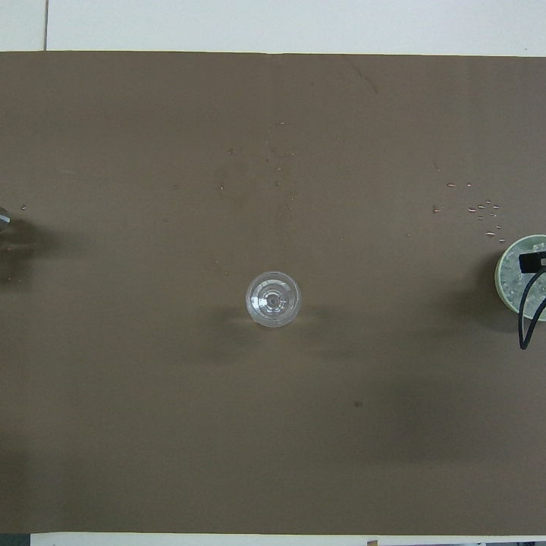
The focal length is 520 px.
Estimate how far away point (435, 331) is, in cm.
84.8
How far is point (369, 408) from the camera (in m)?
0.837
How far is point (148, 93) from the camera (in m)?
0.891
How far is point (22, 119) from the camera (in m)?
0.885
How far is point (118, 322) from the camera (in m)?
0.848
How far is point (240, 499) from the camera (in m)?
0.816
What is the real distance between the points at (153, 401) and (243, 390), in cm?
14.6
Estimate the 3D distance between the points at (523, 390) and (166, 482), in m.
0.589
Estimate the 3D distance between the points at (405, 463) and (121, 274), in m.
0.547
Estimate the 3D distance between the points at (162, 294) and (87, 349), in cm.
15.0
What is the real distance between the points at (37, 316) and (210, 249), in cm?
30.0
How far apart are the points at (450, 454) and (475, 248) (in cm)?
33.5
